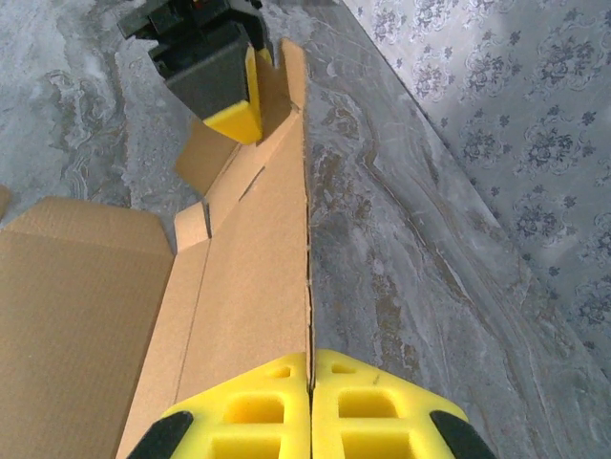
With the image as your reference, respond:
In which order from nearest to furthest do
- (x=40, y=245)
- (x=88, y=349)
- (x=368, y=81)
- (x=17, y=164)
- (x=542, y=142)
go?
(x=88, y=349) < (x=40, y=245) < (x=17, y=164) < (x=542, y=142) < (x=368, y=81)

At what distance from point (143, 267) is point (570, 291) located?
0.455 metres

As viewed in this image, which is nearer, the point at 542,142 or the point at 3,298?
the point at 3,298

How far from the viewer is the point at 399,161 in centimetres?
46.7

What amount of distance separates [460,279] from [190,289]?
0.286 meters

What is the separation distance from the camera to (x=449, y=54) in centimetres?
47.1

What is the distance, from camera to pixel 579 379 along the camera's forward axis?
39.1cm

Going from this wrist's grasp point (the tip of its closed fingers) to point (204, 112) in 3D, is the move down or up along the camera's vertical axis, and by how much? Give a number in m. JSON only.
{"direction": "up", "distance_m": 0.114}

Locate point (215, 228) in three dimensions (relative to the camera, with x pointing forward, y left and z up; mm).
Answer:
(307, 75, 2)

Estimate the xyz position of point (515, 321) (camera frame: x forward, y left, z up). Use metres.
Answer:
(0.402, -0.226, -0.100)

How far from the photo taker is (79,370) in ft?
0.826

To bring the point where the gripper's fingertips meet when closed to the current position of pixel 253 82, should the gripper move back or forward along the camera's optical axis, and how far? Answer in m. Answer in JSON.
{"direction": "forward", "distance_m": 0.152}

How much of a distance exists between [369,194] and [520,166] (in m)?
0.181

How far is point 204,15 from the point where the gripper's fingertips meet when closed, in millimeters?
213

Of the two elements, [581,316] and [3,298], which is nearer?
[3,298]

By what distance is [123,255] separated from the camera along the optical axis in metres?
0.309

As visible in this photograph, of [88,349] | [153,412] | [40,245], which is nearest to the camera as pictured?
[153,412]

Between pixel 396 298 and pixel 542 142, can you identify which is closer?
pixel 396 298

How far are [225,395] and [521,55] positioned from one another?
46.5cm

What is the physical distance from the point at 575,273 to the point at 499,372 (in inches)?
5.92

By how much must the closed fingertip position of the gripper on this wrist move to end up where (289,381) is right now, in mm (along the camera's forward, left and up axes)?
(-18, 5, 5)

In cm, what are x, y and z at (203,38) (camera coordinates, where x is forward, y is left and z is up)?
(23.0, 6.4, 11.9)

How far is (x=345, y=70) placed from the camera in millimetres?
521

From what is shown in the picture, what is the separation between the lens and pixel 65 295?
27.5 centimetres

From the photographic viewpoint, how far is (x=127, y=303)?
0.288 m

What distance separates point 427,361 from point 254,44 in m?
0.311

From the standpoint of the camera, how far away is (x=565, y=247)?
1.361 feet
